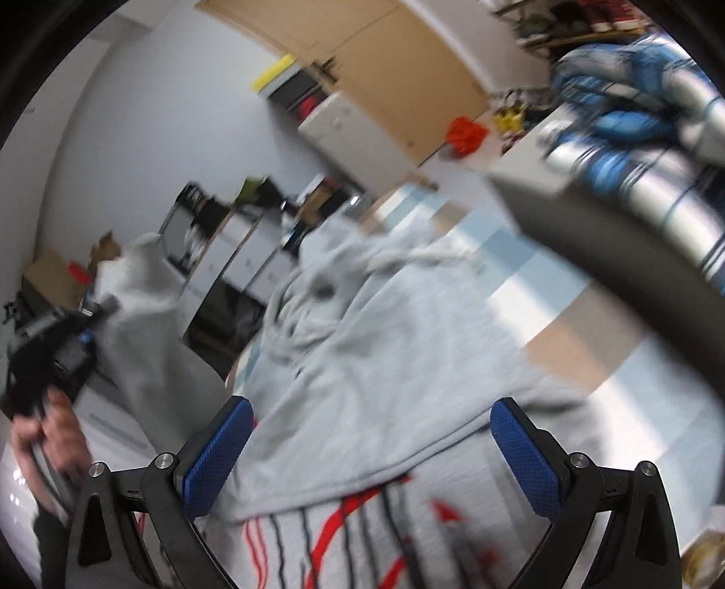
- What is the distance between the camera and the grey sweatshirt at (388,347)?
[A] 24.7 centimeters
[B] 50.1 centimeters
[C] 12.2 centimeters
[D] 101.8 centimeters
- A
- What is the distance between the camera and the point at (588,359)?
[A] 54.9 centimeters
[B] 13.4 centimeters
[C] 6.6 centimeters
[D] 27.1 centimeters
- B
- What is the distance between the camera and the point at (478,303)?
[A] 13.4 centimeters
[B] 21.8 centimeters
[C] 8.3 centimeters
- B
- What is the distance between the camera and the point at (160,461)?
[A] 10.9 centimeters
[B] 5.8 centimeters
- B
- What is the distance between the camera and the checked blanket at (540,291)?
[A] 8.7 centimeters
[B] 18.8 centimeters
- B
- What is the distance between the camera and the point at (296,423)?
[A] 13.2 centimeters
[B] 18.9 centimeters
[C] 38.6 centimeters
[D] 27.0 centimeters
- D
